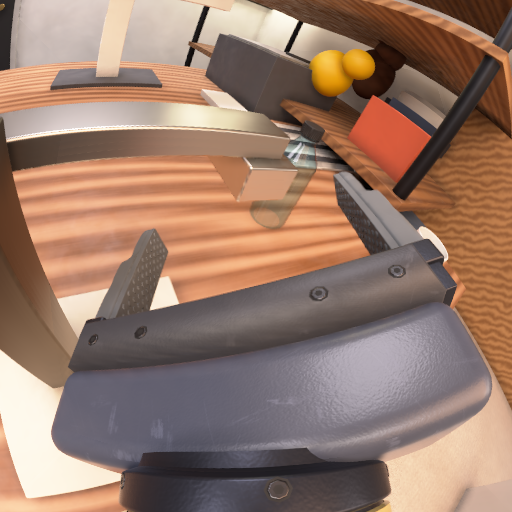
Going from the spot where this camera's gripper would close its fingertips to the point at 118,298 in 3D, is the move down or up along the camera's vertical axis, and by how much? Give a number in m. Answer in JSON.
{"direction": "down", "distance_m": 0.044}

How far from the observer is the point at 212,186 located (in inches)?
17.92

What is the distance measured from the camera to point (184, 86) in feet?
2.637

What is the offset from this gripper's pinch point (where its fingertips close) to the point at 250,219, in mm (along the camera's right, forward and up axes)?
(-2, 279, 36)

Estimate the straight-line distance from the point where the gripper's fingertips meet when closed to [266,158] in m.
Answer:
0.041

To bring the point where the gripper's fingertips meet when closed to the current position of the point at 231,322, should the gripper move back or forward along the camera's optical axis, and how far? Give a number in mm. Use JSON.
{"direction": "back", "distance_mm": 91}

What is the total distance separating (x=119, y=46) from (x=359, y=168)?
0.842 metres

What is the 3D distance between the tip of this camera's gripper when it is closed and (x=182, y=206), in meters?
0.269

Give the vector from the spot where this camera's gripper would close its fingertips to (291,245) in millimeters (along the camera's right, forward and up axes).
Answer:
(65, 275, -7)

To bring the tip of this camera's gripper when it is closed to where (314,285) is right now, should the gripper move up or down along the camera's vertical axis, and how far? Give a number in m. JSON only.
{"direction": "down", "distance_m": 0.032}

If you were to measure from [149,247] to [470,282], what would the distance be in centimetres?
124.1

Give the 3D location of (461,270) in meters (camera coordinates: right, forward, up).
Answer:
(0.899, 0.910, -0.063)

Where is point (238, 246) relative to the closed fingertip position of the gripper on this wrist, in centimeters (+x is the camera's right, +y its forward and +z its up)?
(-1.9, 23.0, -1.1)

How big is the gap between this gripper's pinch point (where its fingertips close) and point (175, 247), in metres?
0.212

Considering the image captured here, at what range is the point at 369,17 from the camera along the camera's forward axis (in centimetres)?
55.8

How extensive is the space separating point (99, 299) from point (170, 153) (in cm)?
19.6

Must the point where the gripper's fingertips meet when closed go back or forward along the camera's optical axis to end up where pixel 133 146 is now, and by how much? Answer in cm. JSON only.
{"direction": "back", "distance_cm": 4.4}

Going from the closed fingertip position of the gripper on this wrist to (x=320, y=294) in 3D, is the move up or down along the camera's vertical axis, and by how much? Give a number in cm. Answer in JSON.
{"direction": "down", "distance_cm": 3.4}

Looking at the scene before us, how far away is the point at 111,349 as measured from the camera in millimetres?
66

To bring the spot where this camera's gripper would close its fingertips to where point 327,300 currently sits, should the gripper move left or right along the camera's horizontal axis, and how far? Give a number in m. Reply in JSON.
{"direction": "right", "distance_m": 0.024}
